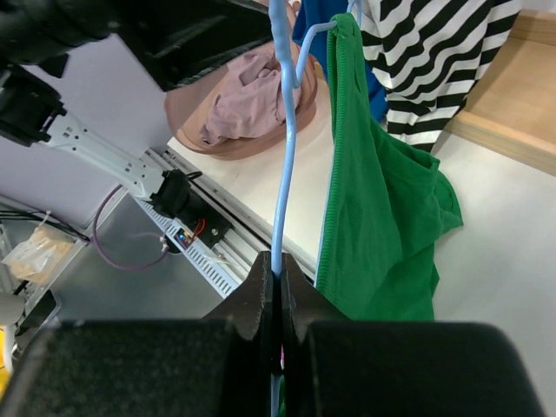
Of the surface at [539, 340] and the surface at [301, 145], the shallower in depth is the surface at [539, 340].
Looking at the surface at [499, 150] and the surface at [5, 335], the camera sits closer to the surface at [499, 150].
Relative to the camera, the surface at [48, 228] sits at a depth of 0.856 m.
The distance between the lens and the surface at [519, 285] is 0.468 m.
